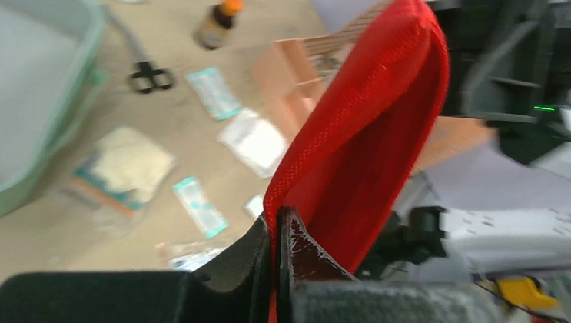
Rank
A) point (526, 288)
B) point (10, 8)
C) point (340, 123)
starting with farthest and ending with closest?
1. point (526, 288)
2. point (10, 8)
3. point (340, 123)

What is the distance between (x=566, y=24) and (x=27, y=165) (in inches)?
18.02

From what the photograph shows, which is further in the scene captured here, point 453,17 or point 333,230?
point 453,17

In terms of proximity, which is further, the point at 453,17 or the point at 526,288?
the point at 526,288

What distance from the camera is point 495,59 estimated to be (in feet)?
0.615

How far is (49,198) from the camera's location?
36.4cm

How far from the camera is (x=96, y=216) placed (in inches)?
15.16

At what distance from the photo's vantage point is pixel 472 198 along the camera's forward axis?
788 millimetres

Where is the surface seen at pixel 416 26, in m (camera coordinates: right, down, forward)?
(0.047, -0.048, 0.114)

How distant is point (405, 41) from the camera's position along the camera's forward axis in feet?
0.375

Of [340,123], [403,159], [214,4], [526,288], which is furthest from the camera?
[526,288]

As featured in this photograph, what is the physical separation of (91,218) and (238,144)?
0.759 ft

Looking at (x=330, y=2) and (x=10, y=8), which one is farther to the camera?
(x=330, y=2)

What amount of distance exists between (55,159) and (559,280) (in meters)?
1.480

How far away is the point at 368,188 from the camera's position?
0.501 ft

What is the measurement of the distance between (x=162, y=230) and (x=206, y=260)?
0.068 metres

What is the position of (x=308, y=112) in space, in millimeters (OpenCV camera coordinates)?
(41, -87, 586)

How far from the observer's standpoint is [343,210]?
6.32 inches

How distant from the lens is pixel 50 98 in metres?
0.390

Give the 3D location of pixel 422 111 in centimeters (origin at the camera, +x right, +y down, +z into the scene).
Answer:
(5.7, -2.1, 13.4)

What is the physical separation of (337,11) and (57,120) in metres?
0.717

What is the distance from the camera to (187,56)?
0.541 meters

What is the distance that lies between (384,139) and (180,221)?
1.171 feet
